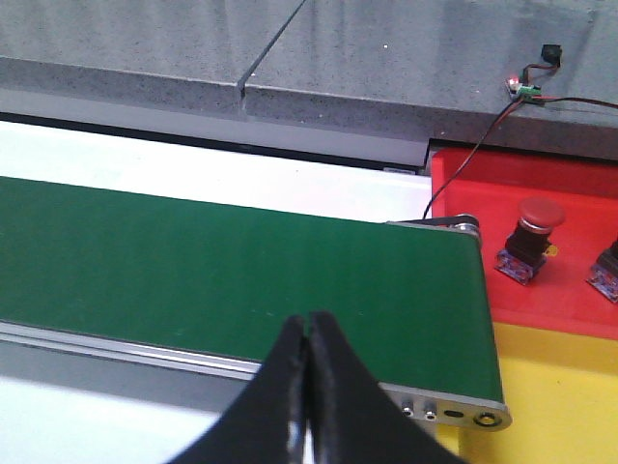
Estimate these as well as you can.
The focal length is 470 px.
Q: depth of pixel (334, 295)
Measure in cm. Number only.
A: 34.2
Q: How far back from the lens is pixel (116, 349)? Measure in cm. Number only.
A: 30.9
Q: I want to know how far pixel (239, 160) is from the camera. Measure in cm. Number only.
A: 60.3
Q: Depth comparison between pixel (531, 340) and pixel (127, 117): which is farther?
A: pixel (127, 117)
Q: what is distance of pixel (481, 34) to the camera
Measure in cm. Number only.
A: 69.2
